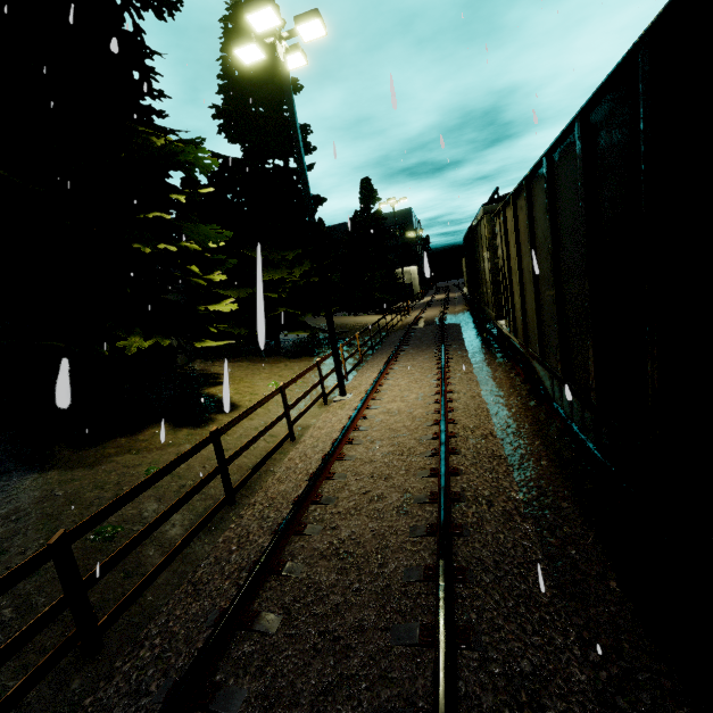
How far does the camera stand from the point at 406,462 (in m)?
6.45

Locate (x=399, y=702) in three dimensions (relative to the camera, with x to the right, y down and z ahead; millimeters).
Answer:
(329, 2634, 2785)

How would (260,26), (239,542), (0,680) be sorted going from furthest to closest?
(260,26)
(239,542)
(0,680)

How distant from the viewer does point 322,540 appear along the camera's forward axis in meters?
4.76

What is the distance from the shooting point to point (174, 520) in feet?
18.2

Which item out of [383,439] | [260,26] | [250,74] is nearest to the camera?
[383,439]

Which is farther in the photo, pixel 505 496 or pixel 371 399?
pixel 371 399

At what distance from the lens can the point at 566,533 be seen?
4.24 metres

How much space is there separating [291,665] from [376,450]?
4.10 meters

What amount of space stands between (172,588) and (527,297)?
7064mm

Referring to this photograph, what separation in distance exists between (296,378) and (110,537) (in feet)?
16.9

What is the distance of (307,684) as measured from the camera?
3.03m

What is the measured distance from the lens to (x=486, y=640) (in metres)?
3.12

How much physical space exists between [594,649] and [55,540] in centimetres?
490

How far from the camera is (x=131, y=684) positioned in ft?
10.9

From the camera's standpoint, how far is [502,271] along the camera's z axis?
367 inches

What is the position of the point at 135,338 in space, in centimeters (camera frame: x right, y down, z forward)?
(-507, -41, 832)

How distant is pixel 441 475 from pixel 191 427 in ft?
20.0

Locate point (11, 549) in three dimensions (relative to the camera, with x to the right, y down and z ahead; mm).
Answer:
(-4505, 2530, 4733)

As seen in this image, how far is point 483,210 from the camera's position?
417 inches

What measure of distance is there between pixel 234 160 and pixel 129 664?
59.8ft

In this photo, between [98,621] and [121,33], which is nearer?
[98,621]

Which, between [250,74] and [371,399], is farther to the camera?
[250,74]
